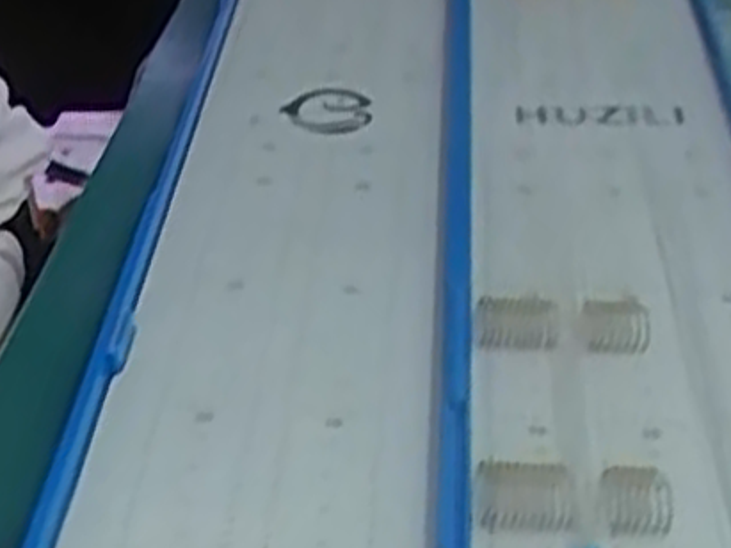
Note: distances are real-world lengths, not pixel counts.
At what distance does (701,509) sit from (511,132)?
17.5cm

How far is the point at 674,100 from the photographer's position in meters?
0.428

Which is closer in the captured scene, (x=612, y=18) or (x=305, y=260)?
(x=305, y=260)

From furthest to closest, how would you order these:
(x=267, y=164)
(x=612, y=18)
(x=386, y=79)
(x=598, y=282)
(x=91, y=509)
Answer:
(x=612, y=18) > (x=386, y=79) > (x=267, y=164) > (x=598, y=282) > (x=91, y=509)

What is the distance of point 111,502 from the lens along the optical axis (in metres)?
0.274

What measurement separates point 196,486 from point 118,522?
0.019 metres

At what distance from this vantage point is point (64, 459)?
279mm

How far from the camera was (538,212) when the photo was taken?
1.196ft

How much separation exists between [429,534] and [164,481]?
0.063m

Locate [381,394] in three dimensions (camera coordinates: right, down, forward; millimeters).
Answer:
(4, 29, 302)

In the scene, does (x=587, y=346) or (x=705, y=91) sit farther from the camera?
(x=705, y=91)

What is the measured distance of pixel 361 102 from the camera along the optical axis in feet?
1.376

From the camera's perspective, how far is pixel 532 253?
13.75 inches

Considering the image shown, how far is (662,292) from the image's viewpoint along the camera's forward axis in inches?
13.32

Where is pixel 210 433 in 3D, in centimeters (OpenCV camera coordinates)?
(-3.7, 3.8, 29.2)

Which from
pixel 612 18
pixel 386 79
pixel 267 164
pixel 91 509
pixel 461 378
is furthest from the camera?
pixel 612 18

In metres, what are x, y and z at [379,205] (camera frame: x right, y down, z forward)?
(0.004, -0.021, 0.375)

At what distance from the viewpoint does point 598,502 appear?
0.881ft

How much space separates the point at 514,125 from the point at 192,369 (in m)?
0.156

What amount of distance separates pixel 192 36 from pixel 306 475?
0.771 ft

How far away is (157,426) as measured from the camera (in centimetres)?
29.6

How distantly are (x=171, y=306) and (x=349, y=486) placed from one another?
87 mm

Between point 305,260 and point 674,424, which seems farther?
point 305,260
